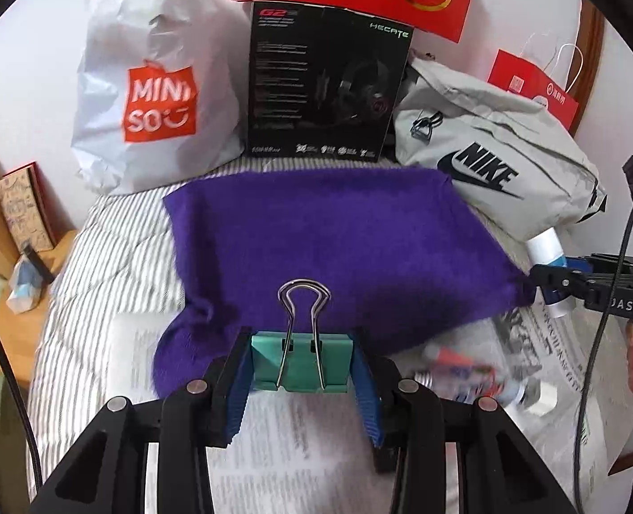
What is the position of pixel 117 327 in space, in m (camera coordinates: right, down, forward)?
(-0.173, 0.061, 0.188)

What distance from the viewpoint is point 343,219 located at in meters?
0.31

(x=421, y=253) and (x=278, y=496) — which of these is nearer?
(x=278, y=496)

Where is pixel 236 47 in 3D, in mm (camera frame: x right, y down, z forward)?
(-99, -277, 270)

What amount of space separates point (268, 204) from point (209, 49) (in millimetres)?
187

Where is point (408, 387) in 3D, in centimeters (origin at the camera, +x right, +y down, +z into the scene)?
(2.8, 3.9, 7.3)

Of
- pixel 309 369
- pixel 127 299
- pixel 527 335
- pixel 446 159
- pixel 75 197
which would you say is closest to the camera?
pixel 309 369

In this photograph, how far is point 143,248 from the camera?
0.818 feet

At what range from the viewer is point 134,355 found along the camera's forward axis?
17.6 centimetres

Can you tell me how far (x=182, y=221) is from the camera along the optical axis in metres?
0.23

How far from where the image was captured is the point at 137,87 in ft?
0.66

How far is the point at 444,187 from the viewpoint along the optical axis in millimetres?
342

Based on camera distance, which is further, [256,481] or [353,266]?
[353,266]

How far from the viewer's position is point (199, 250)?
0.23 metres

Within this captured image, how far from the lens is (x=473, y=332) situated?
23.7 centimetres

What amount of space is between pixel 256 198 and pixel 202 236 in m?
0.08

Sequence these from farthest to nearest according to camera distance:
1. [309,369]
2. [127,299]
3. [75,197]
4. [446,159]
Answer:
1. [75,197]
2. [446,159]
3. [127,299]
4. [309,369]

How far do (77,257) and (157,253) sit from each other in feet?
0.37

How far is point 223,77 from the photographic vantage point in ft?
0.83

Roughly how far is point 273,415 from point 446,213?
0.32 m

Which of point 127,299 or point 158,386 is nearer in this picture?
point 158,386

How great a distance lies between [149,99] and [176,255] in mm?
170

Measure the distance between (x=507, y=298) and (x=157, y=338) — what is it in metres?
0.33
